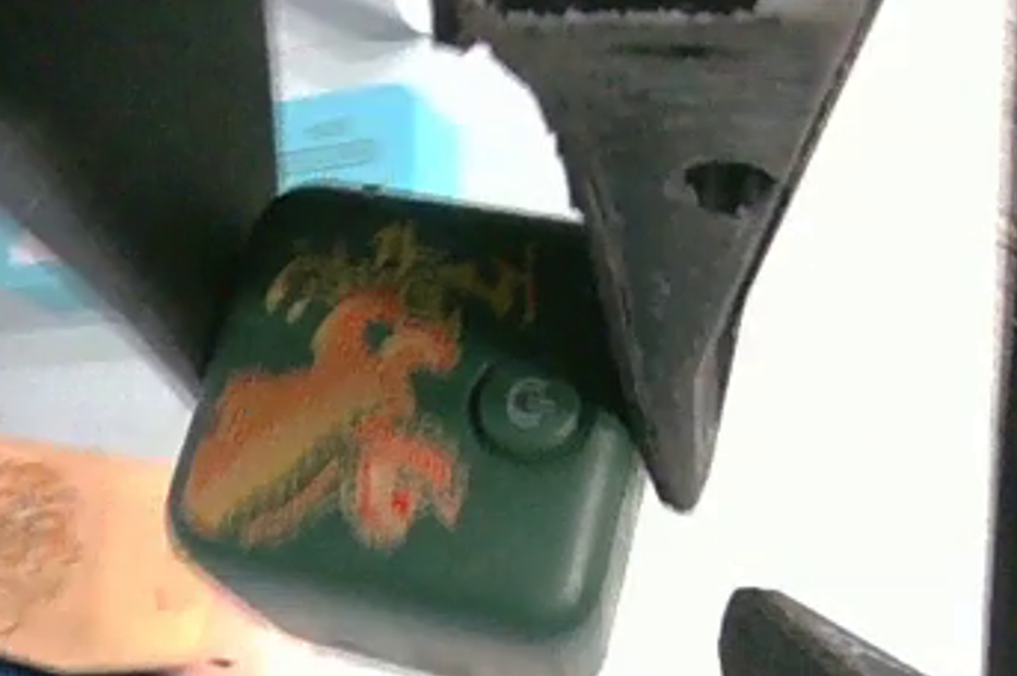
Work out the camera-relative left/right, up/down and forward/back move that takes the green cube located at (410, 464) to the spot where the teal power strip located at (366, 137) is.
Left 0.6 cm, up 9.4 cm, forward 21.3 cm.
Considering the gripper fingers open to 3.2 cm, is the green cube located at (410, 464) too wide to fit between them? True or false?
True.
